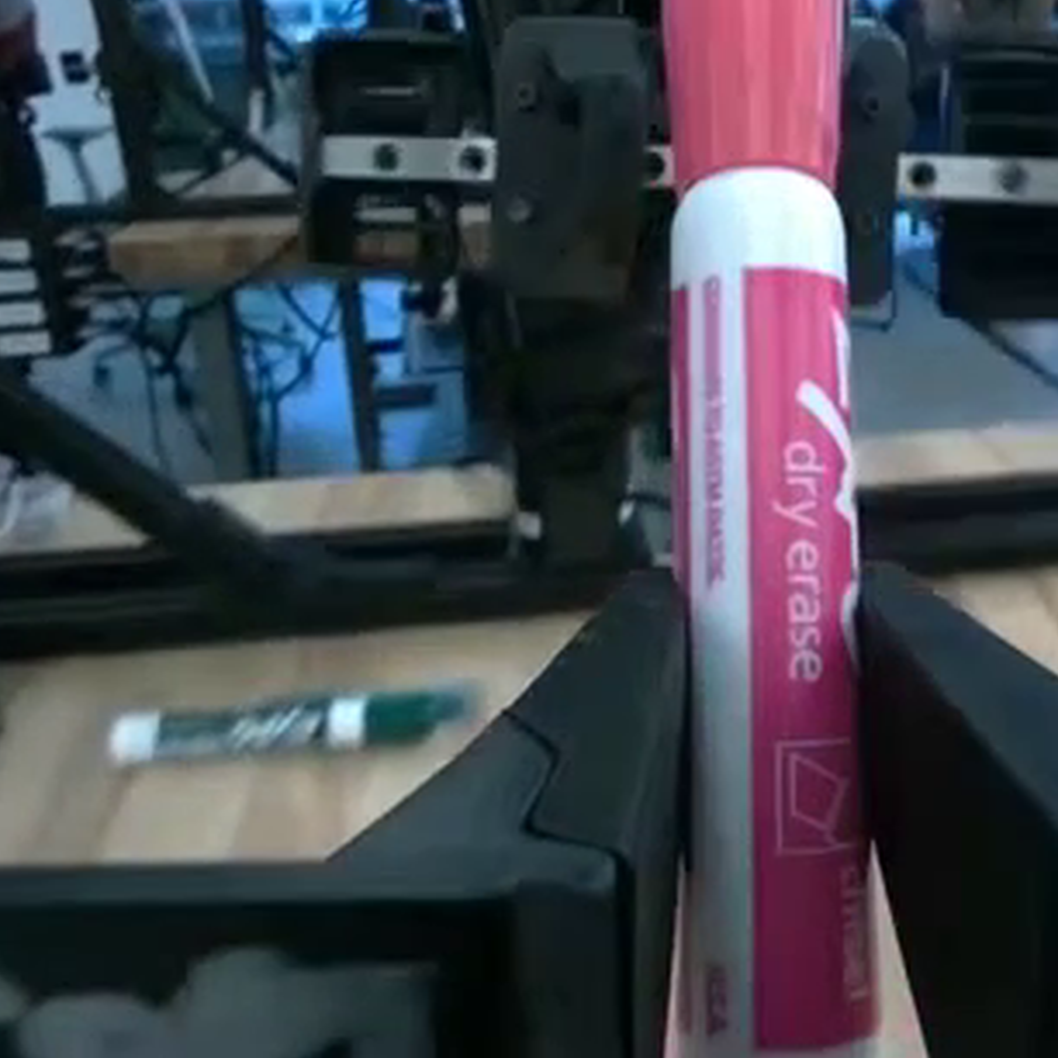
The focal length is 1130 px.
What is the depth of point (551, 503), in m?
0.509
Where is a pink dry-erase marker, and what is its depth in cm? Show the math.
Pixel: (758, 478)
Endpoints: (675, 494), (855, 489)
Span in the image = sqrt((855 - 675)^2 + (494 - 489)^2) = 180 px
Actual span ≈ 1.6 cm
Distance from the camera = focal length * actual span / span in the image = 1130 * 1.6 / 180 = 10.0 cm
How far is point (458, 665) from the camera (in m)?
0.484
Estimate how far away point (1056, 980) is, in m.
0.063
